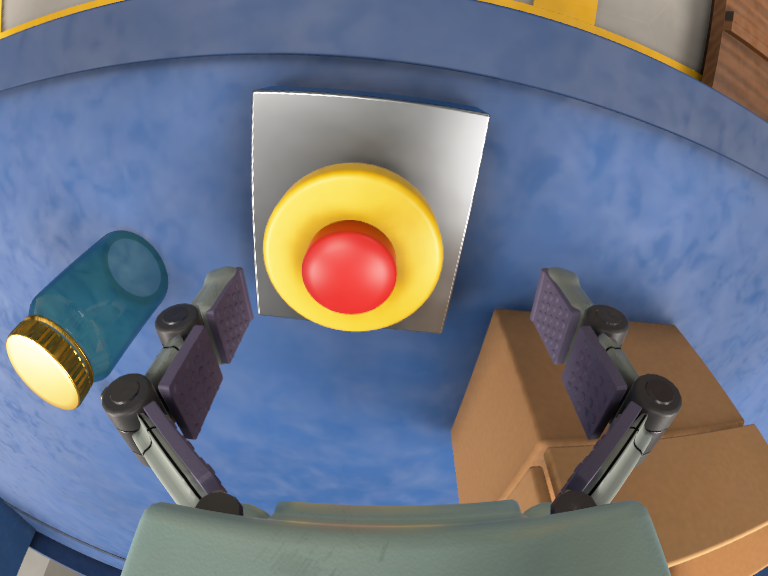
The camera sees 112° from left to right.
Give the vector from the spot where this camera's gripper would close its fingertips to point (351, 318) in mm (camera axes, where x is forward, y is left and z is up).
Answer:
(67, 20, -15)

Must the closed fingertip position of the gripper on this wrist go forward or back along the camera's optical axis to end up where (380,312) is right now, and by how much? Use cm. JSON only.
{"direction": "forward", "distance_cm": 6.5}

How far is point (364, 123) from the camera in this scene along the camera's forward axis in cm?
19.5

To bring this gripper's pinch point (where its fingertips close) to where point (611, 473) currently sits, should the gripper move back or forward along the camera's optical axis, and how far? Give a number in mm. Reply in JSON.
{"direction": "back", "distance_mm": 73}

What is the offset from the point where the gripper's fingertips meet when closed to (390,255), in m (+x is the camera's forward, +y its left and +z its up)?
(0.032, 0.000, 0.016)

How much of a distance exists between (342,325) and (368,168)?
0.278ft

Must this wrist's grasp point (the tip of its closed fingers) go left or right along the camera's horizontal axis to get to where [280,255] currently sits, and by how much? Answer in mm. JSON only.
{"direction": "left", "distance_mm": 54}

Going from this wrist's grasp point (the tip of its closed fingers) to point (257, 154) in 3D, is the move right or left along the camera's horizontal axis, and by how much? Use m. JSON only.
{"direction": "left", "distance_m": 0.074}

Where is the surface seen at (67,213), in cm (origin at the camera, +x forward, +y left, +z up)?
(25.5, 27.1, 6.4)

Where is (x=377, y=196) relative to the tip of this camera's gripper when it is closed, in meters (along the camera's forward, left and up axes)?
(0.031, 0.006, 0.042)

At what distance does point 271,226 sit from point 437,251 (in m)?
0.08

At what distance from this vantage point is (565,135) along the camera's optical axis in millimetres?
226

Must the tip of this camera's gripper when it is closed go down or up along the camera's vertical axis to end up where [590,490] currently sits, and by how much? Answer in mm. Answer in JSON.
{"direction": "down", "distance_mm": 40}

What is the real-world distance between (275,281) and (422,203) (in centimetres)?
8.4

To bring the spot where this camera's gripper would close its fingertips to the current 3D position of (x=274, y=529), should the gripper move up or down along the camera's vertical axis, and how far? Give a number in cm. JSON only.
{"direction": "down", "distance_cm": 3.1}

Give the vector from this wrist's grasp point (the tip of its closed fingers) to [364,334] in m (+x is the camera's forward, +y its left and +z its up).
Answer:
(0.176, 0.019, -0.036)

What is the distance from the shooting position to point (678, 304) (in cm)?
29.7

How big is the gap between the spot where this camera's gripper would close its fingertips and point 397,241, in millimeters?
49

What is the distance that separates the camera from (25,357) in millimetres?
166

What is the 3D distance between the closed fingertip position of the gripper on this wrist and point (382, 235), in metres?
0.04
